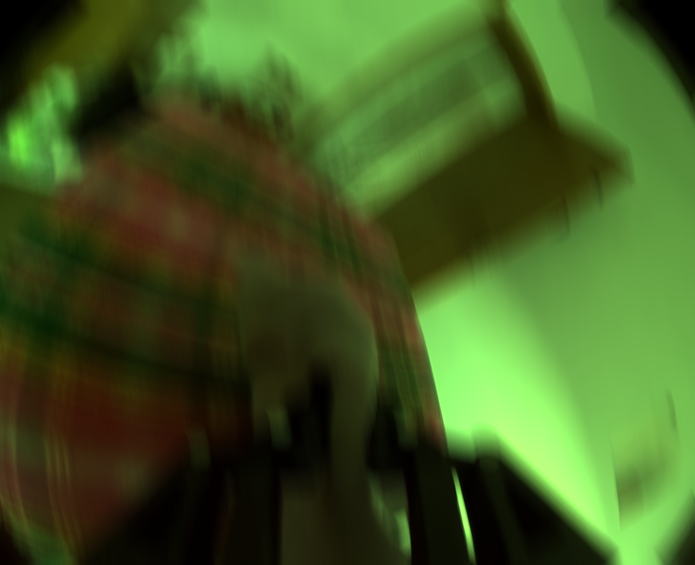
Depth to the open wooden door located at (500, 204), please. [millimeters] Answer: 1140 millimetres
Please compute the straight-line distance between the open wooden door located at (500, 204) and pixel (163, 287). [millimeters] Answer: 1429 millimetres
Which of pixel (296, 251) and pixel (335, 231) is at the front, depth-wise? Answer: pixel (296, 251)
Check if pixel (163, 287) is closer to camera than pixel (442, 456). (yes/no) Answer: no
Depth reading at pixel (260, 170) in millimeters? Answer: 463 millimetres
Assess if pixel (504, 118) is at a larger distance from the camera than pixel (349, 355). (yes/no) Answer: yes
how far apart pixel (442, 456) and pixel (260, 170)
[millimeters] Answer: 540 millimetres
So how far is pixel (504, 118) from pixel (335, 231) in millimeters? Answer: 1846 millimetres
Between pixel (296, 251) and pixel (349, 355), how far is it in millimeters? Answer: 351 millimetres
